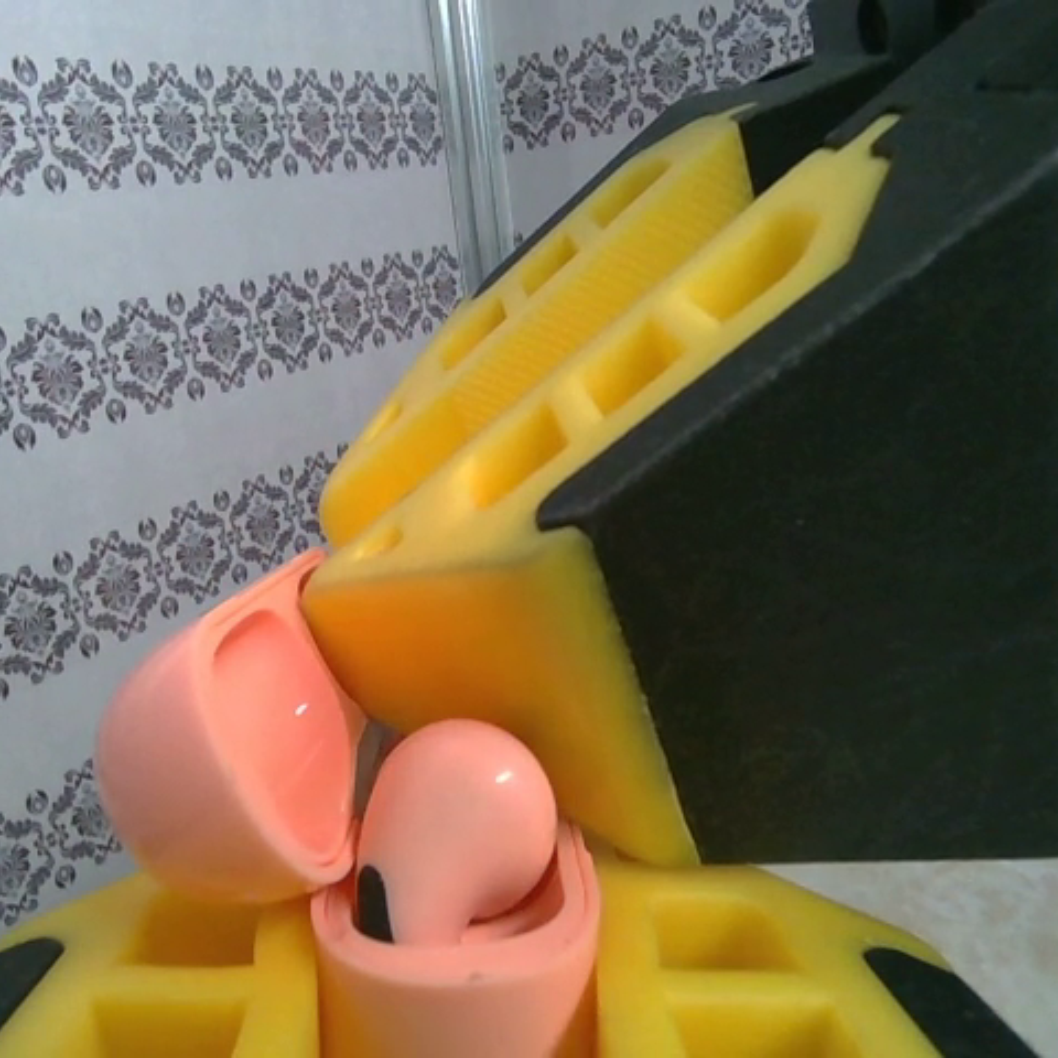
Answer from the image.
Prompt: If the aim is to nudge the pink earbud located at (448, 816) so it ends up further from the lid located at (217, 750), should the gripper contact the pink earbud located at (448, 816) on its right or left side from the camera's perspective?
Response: left

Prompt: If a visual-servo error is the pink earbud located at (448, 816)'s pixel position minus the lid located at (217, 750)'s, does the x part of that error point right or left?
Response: right

